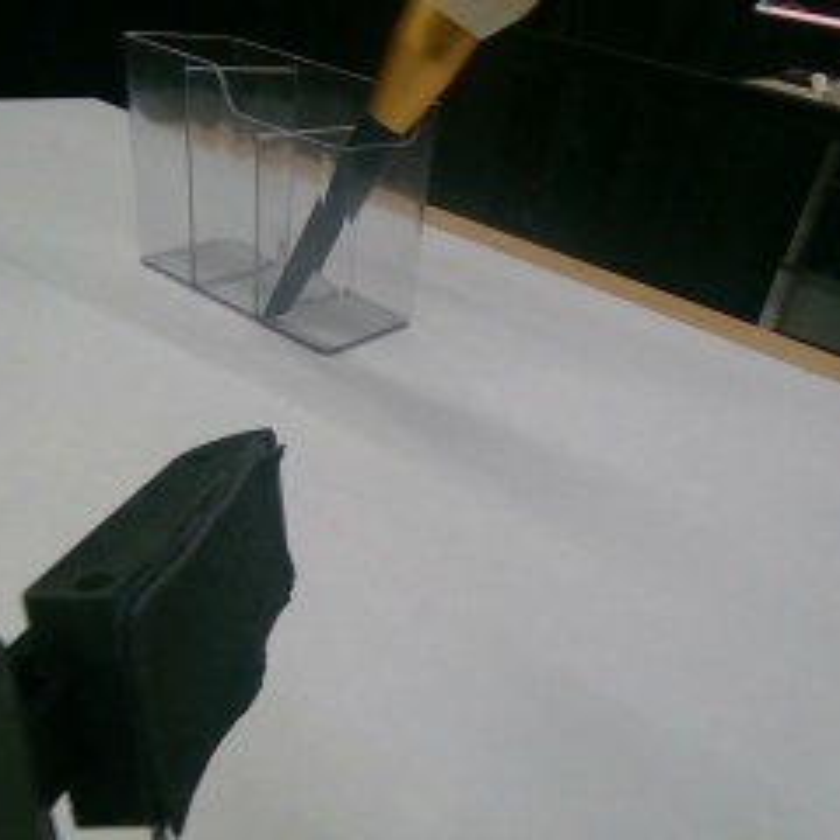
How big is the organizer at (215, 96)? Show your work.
Actual size ≈ 12.3 cm
Opposite edges: (253, 315), (284, 54)
Size in pixels = √((284 - 253)² + (315 - 54)²) = 263 px
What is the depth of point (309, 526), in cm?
22.7
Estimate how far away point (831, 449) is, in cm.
33.3
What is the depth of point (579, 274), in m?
0.542
